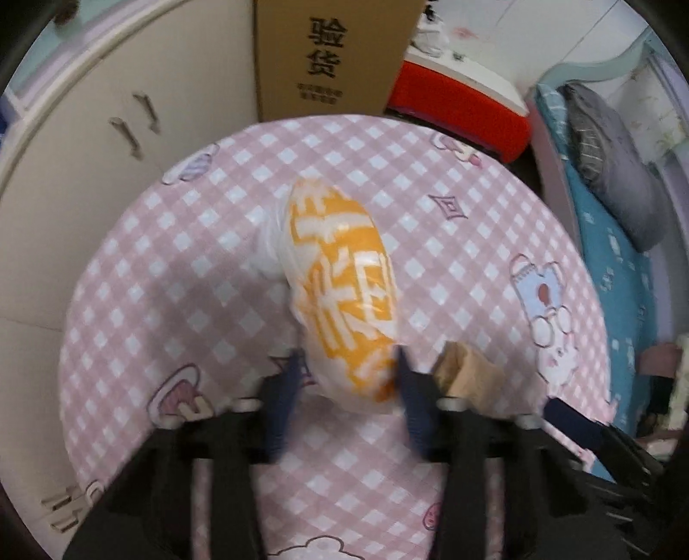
Operator: Tell me the distance between the camera and pixel 136,266. I need it in cm.
Robot: Around 13.4 cm.
Operator: Tell me the distance between the camera and the orange wrapper located at 339,280. I need it in cm.
Robot: Around 11.0 cm.
Operator: Tell me the distance between the camera and pixel 327,119. I need it in cm.
Robot: Around 18.3 cm.
Operator: Tell me the distance between the camera and pixel 410,73. I need it in cm.
Robot: Around 81.0 cm.
